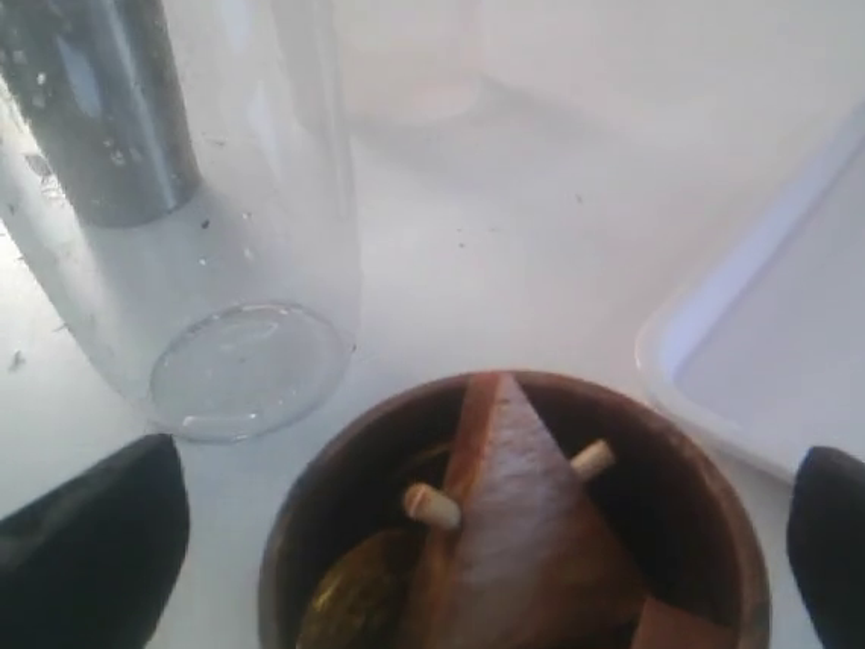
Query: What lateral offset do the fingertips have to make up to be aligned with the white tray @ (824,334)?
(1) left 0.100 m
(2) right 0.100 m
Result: (2) right 0.100 m
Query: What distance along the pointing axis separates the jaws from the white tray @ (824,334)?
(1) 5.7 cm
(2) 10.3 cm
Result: (2) 10.3 cm
